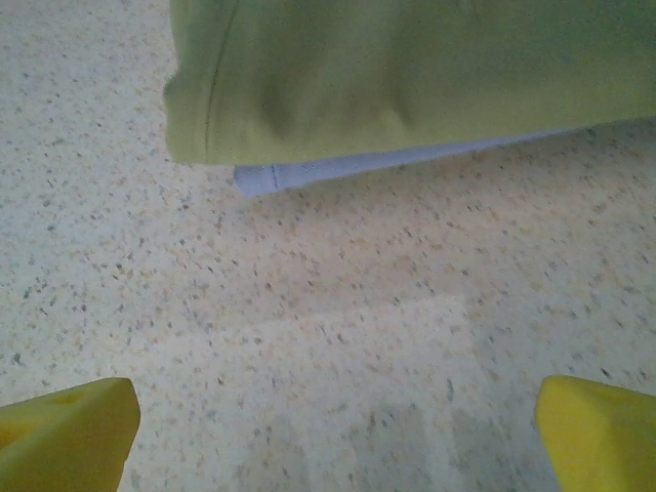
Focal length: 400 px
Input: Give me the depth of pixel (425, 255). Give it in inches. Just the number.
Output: 7.1
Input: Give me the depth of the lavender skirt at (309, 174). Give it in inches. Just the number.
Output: 6.5
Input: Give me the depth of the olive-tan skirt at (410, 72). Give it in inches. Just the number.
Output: 5.8
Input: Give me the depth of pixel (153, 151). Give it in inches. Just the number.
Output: 8.9
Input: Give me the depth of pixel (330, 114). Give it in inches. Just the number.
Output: 5.7
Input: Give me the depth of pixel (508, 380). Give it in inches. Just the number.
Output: 6.0
